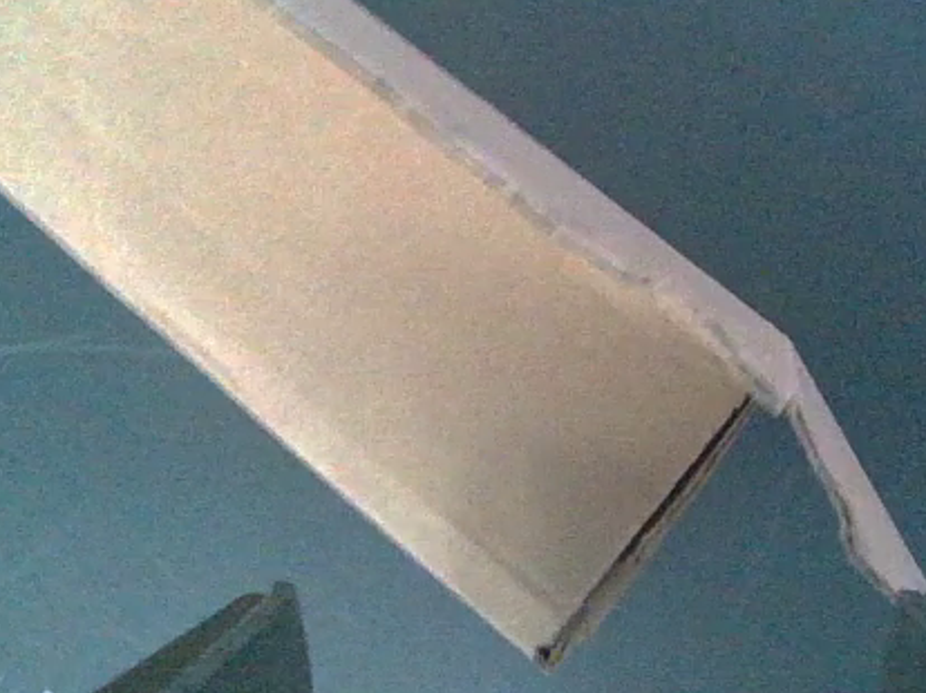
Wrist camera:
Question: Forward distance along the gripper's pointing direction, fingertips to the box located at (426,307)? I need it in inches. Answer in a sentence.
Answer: The fingertips would draw level with the box located at (426,307) after a forward move of 2.3 in.

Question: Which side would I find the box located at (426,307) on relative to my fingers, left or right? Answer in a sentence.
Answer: From the hand's current position, the box located at (426,307) is to the left.

